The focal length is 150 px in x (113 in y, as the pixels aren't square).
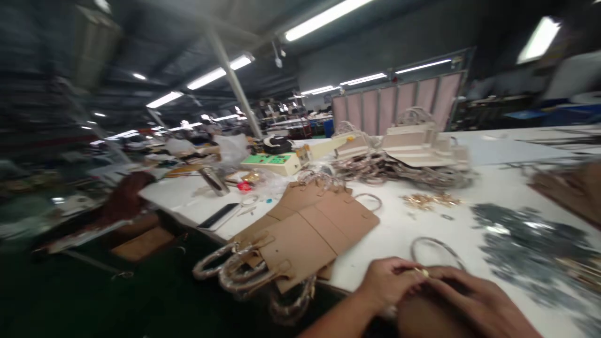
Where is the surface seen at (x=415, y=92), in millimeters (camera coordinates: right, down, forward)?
(1883, -1798, 2567)

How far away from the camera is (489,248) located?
0.37 metres

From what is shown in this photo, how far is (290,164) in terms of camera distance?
36.07 inches

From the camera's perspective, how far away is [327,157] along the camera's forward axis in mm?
1052

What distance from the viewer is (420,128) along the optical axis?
2.390 feet

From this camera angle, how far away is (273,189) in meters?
0.74

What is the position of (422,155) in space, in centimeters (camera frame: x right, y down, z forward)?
(58.7, -9.6, 75.2)

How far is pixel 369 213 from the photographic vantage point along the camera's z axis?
516 mm

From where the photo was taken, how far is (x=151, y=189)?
126.0 centimetres

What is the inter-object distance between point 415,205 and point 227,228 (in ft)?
2.42

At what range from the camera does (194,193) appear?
1003 millimetres

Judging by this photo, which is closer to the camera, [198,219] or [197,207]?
[198,219]

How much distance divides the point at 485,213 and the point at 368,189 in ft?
1.18

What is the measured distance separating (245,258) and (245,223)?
0.968 ft

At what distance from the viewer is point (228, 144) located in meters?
1.01

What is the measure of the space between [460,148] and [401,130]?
378 millimetres

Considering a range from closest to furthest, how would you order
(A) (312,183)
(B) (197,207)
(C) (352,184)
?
1. (A) (312,183)
2. (C) (352,184)
3. (B) (197,207)

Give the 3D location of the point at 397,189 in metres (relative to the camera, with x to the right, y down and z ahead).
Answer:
(0.400, 0.117, 0.653)

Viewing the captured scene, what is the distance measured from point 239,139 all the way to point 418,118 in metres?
1.04

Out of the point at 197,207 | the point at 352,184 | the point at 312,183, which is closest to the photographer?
the point at 312,183

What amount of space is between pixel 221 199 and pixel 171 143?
81.63 inches

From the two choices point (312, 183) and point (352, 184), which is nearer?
point (312, 183)
